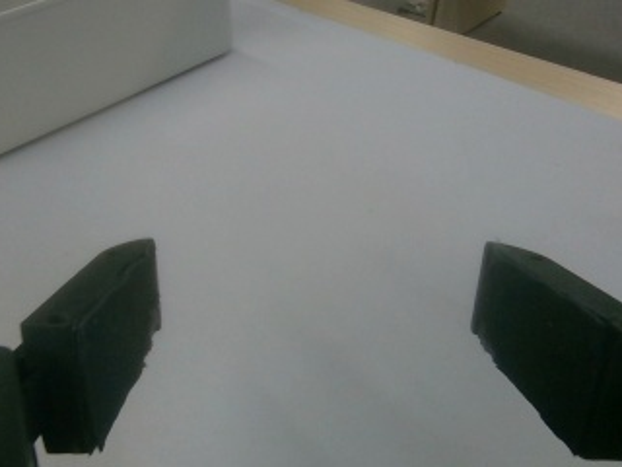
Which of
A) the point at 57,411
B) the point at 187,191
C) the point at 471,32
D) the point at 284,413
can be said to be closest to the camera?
the point at 57,411

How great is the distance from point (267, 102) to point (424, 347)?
0.237 metres

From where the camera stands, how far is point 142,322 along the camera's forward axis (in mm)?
85

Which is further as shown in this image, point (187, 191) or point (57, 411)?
point (187, 191)

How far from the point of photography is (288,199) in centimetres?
27.6

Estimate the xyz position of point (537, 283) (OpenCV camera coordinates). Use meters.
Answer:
(0.042, 0.009, 0.082)

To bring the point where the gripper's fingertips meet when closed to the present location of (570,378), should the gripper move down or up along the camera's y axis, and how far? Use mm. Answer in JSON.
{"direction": "down", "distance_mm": 18}

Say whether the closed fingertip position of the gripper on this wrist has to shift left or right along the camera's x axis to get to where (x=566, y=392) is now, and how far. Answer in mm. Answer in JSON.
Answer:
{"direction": "right", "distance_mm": 44}

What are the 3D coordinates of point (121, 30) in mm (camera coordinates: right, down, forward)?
(-151, -162, 323)

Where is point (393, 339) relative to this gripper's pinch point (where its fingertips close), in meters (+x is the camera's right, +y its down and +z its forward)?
(0.040, 0.045, 0.097)

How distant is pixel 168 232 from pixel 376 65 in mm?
246

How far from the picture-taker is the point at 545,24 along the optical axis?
1.960 meters

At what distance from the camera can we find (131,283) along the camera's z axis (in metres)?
0.080

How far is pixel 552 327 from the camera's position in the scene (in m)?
0.078

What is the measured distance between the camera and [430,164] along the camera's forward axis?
0.967 ft

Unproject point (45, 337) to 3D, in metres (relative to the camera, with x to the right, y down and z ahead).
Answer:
(-0.041, 0.016, 0.061)

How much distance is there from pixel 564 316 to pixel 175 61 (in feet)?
1.242

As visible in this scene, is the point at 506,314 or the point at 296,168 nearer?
the point at 506,314

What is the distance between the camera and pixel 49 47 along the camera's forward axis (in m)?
0.292

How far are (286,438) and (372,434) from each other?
36 millimetres

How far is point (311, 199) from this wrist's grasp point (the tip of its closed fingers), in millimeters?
165

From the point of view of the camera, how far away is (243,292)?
0.229 metres

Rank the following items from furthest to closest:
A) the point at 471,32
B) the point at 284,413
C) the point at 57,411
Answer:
the point at 471,32 > the point at 284,413 > the point at 57,411

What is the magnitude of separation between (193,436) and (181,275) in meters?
0.089

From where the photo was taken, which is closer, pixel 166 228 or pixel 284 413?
pixel 284 413

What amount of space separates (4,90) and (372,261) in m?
0.284

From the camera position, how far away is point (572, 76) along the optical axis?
0.396 meters
